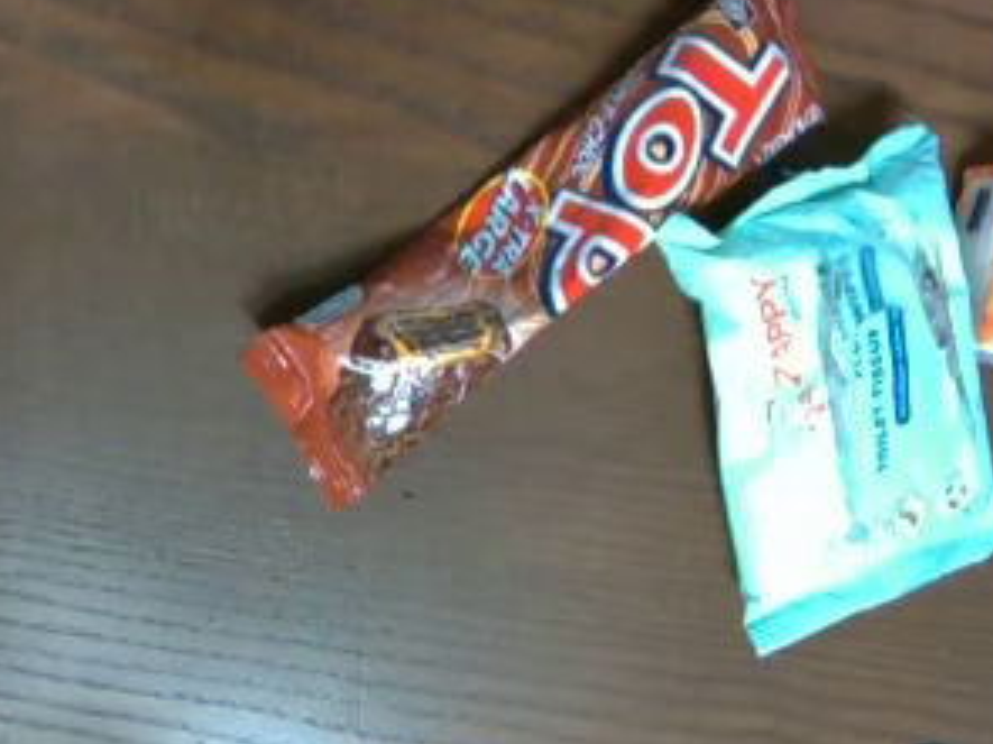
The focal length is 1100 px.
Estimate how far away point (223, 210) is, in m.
0.296
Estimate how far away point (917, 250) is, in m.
0.281
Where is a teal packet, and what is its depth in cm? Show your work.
Location: (826, 284)
Endpoints: (795, 180), (890, 596)
Apparent size = √((890 - 795)² + (596 - 180)²) = 427 px
Physical size ≈ 11.9 cm
Distance from the camera = focal length × physical size / apparent size = 1100 × 11.9 / 427 = 30.7 cm
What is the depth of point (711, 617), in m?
0.327
